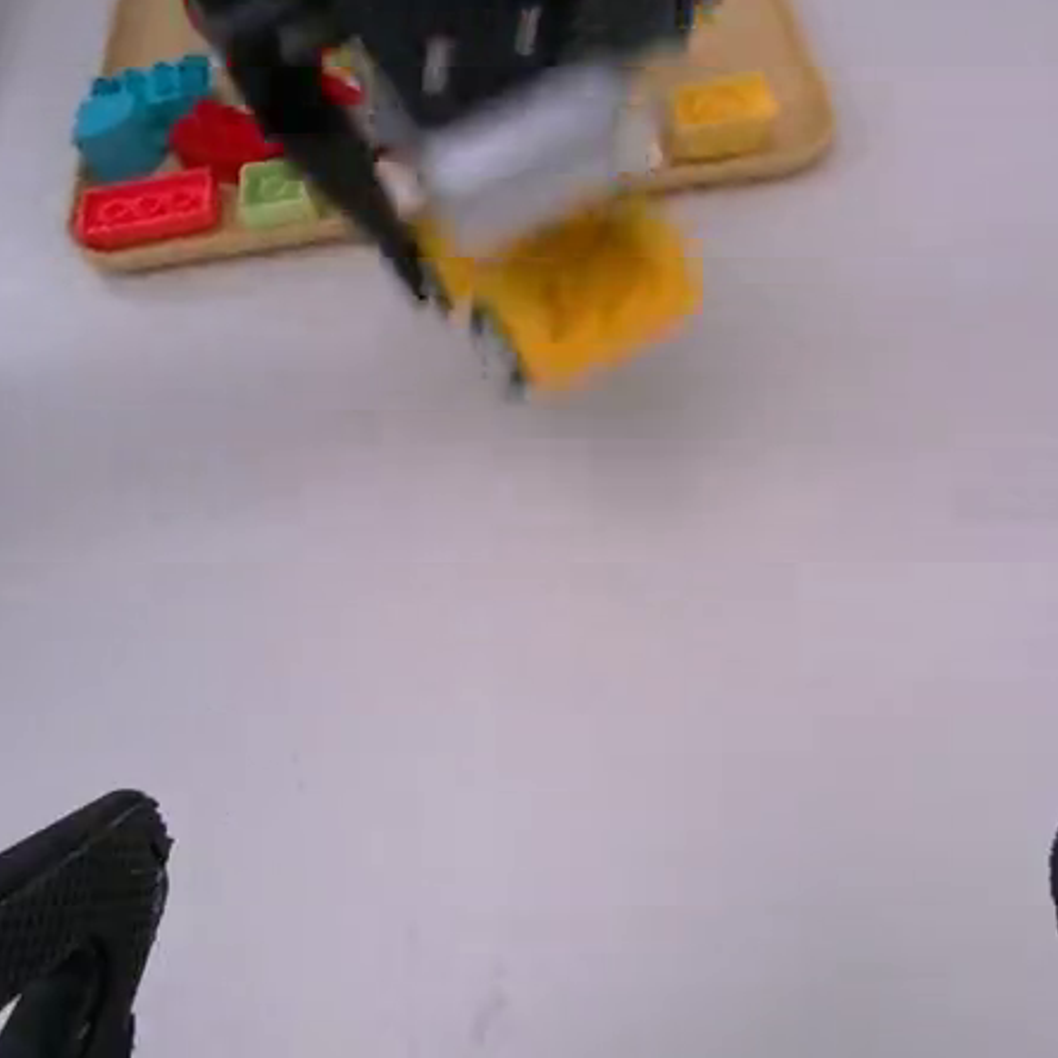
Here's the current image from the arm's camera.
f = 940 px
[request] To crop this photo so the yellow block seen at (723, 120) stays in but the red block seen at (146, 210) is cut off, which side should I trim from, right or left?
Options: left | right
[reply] left
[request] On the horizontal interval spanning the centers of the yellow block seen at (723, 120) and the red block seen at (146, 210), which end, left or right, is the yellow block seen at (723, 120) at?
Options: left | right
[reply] right
